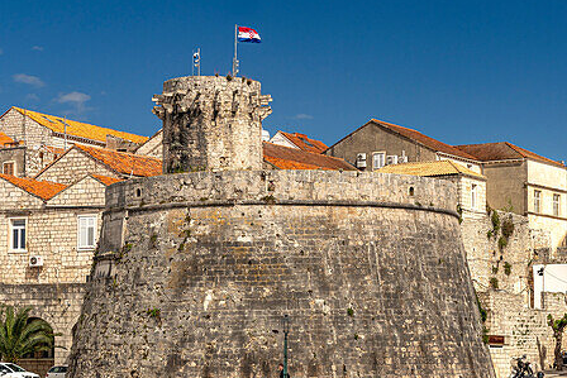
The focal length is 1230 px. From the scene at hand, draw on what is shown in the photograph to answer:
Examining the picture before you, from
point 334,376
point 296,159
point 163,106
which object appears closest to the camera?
point 334,376

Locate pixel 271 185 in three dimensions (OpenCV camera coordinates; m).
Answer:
(-0.41, -0.12, 41.49)

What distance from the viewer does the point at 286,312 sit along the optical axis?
131ft

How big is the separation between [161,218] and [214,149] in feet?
15.7

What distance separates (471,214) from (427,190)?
25.7m

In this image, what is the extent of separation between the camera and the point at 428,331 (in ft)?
137

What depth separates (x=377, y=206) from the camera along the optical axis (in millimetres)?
42623

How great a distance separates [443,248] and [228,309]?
903 cm

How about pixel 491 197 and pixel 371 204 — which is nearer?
pixel 371 204

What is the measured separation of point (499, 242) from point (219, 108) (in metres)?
31.5

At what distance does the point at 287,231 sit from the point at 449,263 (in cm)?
700

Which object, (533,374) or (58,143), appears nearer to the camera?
(533,374)

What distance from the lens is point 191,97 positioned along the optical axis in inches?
1814

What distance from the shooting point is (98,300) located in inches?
1713

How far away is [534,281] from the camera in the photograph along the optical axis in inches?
2834

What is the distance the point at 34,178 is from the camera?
65.3m

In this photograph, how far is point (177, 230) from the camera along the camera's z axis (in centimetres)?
4192

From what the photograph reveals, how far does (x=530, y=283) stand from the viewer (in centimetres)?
7260

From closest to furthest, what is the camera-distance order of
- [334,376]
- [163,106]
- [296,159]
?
[334,376] → [163,106] → [296,159]

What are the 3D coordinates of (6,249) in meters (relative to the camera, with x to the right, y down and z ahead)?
(-13.15, 2.89, 58.04)

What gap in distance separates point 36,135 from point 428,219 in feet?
120

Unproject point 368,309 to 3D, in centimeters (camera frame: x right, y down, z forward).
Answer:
(281, 397, 4064)

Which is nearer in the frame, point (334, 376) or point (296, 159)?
point (334, 376)
